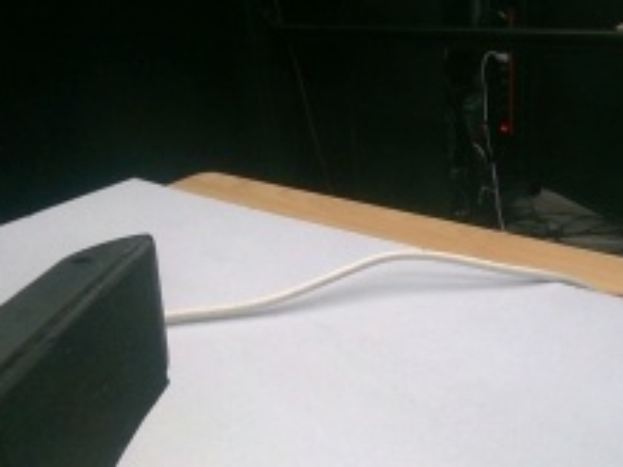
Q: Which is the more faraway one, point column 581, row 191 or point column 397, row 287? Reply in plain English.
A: Between point column 581, row 191 and point column 397, row 287, the greater distance from the camera belongs to point column 581, row 191.
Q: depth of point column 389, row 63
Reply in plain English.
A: The z-distance from the camera to point column 389, row 63 is 167 cm.
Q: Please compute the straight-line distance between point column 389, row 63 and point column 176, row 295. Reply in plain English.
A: The estimated distance from point column 176, row 295 to point column 389, row 63 is 134 cm.
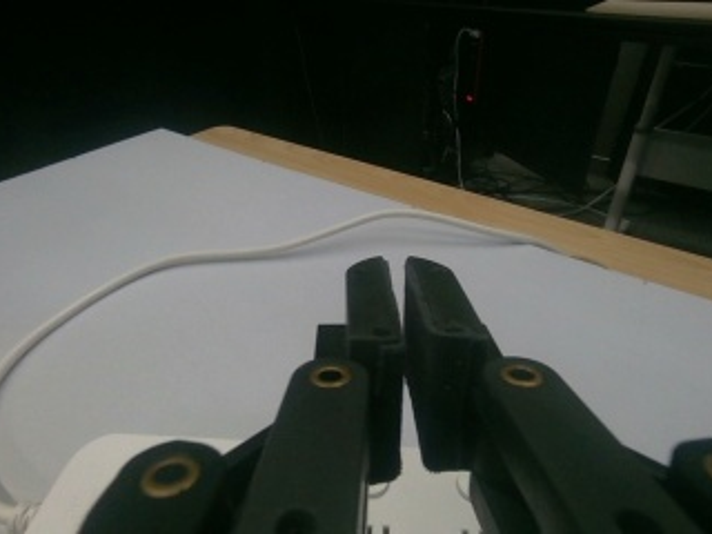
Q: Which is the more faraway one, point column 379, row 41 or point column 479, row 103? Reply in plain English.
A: Between point column 379, row 41 and point column 479, row 103, the greater distance from the camera belongs to point column 479, row 103.
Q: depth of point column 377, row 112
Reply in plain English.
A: The z-distance from the camera to point column 377, row 112 is 165 cm.
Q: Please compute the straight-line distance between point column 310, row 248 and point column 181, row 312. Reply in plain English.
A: The estimated distance from point column 181, row 312 to point column 310, row 248 is 12 cm.
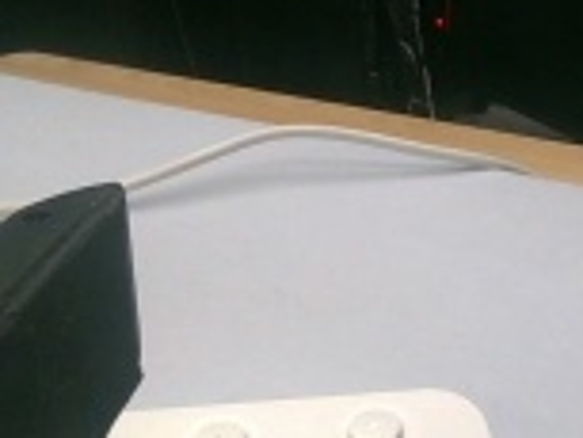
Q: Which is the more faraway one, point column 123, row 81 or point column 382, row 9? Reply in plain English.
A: Between point column 123, row 81 and point column 382, row 9, the greater distance from the camera belongs to point column 382, row 9.
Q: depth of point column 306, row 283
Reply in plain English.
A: The z-distance from the camera to point column 306, row 283 is 36 cm.
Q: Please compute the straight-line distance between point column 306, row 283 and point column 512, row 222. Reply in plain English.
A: The estimated distance from point column 512, row 222 to point column 306, row 283 is 11 cm.
